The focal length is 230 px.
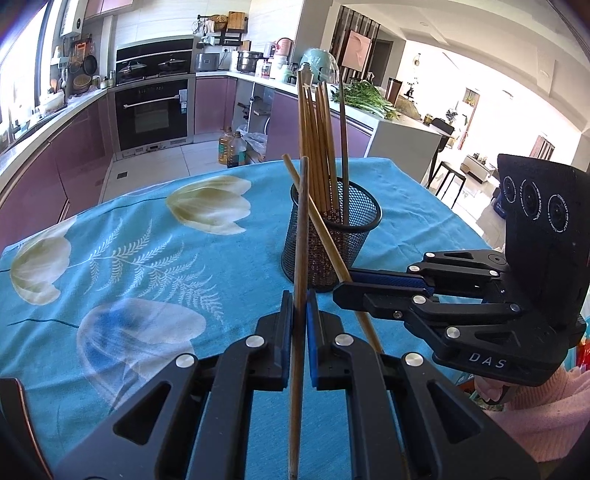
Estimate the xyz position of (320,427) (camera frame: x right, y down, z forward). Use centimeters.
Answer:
(2.0, 15.8, 14.0)

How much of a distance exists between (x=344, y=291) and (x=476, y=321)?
0.077m

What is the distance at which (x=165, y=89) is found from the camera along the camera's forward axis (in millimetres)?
1526

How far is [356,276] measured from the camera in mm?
133

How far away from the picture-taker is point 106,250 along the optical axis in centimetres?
20.9

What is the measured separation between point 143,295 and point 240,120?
2.031 metres

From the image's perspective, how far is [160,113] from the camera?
1674 millimetres

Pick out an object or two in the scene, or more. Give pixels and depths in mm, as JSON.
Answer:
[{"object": "dark chopstick", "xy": [301, 258], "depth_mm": 118}, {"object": "table", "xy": [155, 258], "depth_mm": 228}]

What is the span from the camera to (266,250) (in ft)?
0.904

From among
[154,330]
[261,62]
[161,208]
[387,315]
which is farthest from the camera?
[261,62]

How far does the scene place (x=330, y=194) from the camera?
9.12 inches

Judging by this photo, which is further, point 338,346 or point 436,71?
point 436,71

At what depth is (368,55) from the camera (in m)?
2.791

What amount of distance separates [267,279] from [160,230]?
15.6cm

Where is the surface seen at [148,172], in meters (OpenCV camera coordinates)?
(-1.291, -0.570, 1.607)

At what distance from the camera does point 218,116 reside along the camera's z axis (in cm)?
206.1

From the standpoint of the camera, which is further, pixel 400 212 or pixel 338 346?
pixel 400 212

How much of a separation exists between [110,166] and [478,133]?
22.748ft
